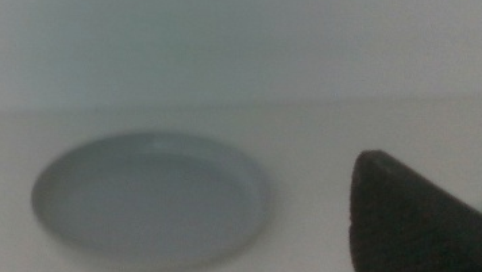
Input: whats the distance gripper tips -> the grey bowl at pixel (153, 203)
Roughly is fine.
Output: 37 centimeters
